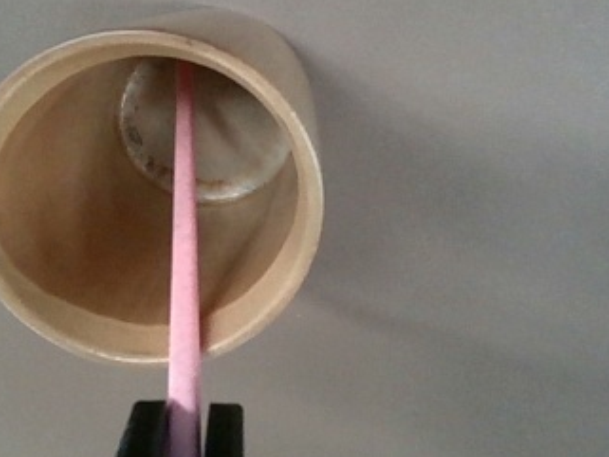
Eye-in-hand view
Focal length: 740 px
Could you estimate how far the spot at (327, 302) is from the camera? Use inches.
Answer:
about 12.3 inches
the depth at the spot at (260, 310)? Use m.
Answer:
about 0.181 meters
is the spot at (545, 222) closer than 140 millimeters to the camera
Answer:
no
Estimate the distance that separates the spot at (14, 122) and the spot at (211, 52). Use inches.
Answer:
about 1.9 inches
